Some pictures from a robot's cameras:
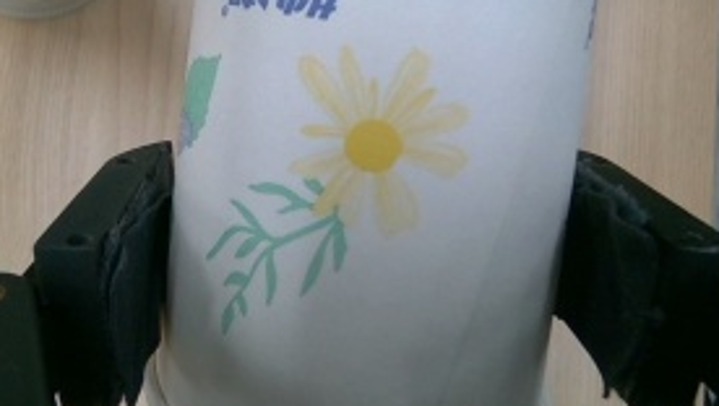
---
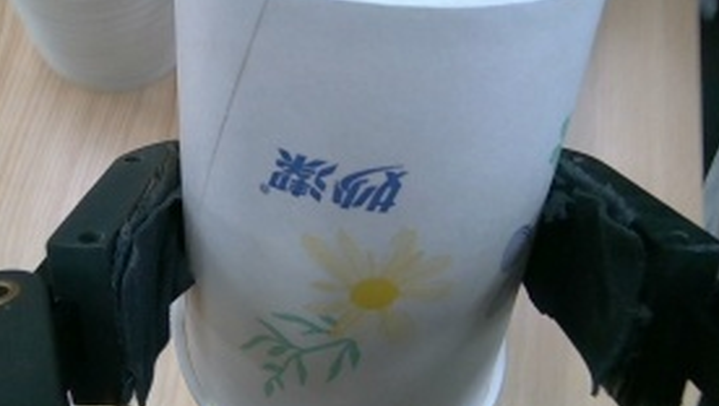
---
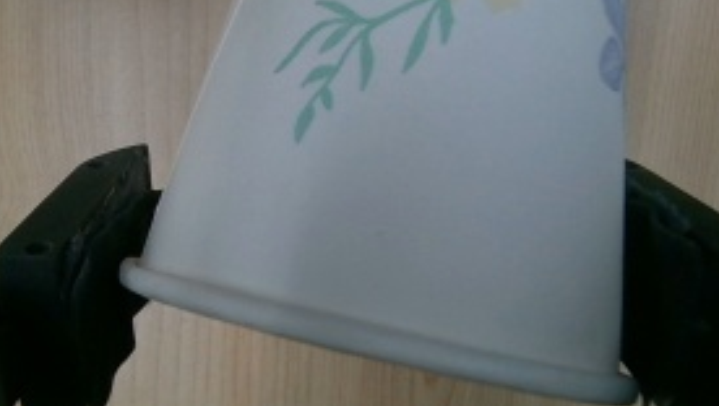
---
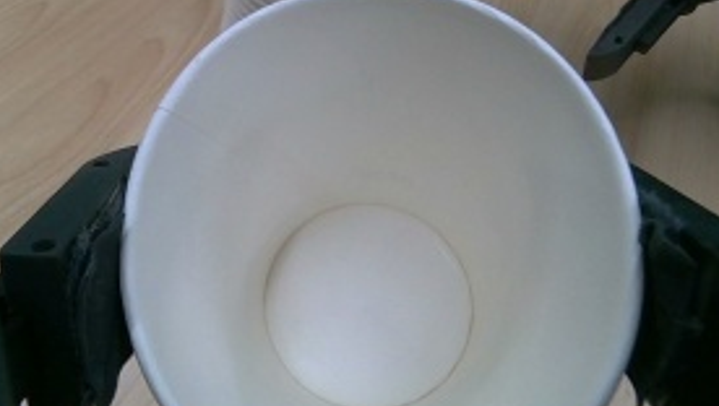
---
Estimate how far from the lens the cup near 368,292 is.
~112 mm.
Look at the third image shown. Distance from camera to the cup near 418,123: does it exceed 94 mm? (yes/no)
No.
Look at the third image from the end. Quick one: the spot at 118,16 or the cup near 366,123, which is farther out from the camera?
The spot at 118,16.
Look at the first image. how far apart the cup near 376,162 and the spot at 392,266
~12 mm.
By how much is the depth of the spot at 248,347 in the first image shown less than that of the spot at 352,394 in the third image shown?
163 mm.
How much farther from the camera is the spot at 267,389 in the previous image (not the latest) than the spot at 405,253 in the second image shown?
161 mm.
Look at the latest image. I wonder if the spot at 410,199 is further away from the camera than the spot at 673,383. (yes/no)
Yes.
